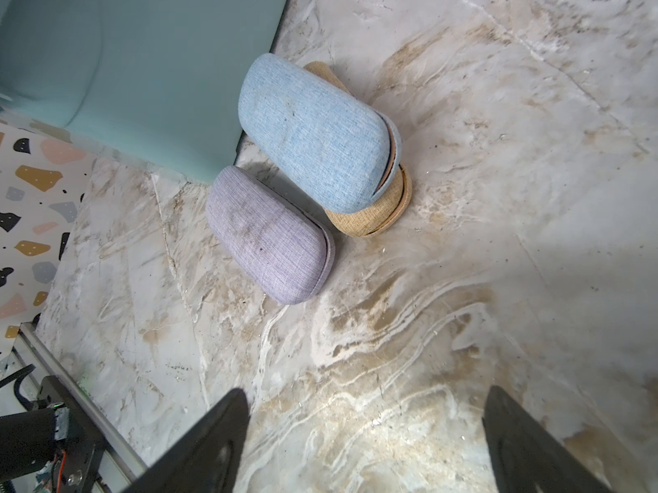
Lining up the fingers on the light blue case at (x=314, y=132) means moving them 3.1 cm to the left and 7.0 cm up.
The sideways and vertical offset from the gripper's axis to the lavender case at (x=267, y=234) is 7.4 cm to the left and 0.3 cm up.
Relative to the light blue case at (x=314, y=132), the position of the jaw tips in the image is lower.
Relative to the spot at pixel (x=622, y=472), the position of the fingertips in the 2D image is higher.
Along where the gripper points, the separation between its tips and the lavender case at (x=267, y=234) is 12.3 cm.
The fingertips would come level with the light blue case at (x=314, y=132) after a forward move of 11.0 cm.
